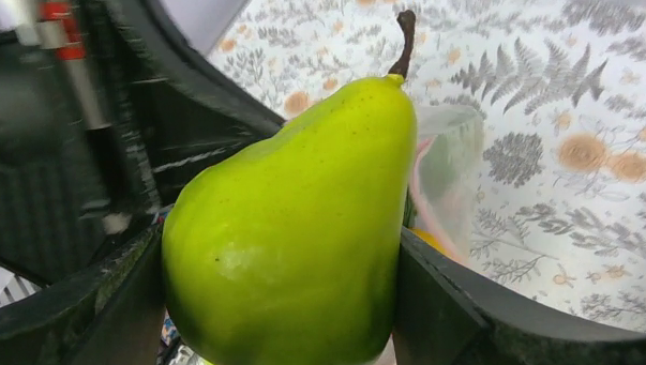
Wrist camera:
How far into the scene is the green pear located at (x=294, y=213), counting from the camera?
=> Approx. 10.3 centimeters
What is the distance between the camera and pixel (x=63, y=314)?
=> Approx. 7.2 centimeters
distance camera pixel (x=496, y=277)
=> Approx. 45.6 centimeters
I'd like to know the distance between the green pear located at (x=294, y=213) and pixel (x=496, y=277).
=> Approx. 40.1 centimeters
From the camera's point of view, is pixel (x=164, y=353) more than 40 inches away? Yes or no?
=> No
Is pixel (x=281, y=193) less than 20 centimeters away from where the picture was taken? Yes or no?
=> Yes
